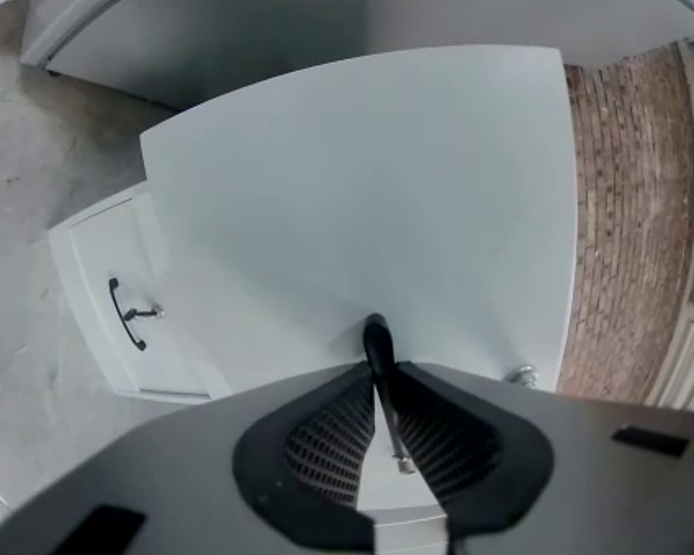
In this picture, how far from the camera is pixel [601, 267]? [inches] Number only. 29.3
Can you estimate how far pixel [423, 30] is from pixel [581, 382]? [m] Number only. 1.709
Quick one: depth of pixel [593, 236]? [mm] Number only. 704
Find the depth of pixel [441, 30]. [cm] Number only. 36.8
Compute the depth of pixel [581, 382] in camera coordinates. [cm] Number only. 97.1
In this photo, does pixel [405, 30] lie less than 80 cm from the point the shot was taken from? yes
